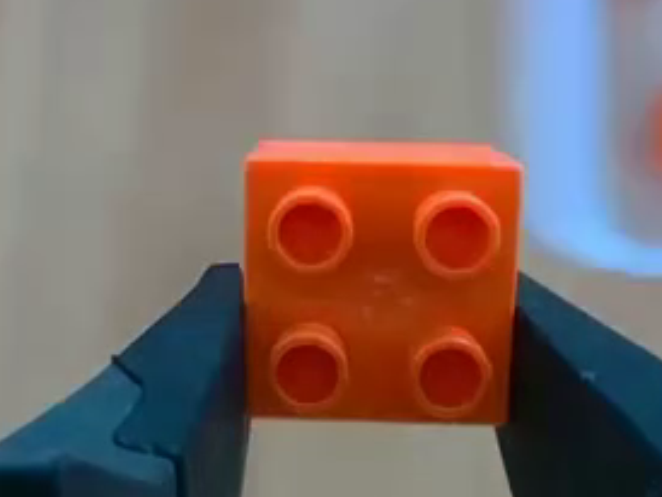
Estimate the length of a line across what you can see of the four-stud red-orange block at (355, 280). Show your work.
True span ≈ 3.1 cm
Opposite edges: (244, 277), (514, 285)
Span in the image = √((514 − 244)² + (285 − 277)²) = 270 px
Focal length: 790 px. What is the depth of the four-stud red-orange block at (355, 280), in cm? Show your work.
Distance = focal length × true span ÷ span in the image = 790 × 3.1 ÷ 270 = 9.1 cm
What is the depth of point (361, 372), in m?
0.09
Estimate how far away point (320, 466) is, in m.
0.25
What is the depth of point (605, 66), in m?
0.29
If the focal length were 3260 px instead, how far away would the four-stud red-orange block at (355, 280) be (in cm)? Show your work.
Distance = focal length × true span ÷ span in the image = 3260 × 3.1 ÷ 270 = 37.4 cm
